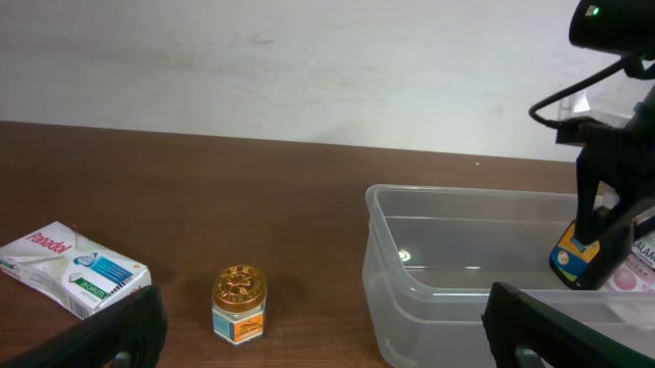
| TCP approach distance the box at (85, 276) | 5.0 inches |
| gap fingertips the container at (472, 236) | 11.6 inches |
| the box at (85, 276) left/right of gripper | left |
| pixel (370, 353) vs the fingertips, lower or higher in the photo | lower |
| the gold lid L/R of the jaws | left |
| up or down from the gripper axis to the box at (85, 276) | down |
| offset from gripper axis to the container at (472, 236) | right by 5.9 inches; down by 5.1 inches |
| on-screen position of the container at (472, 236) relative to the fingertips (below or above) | above |
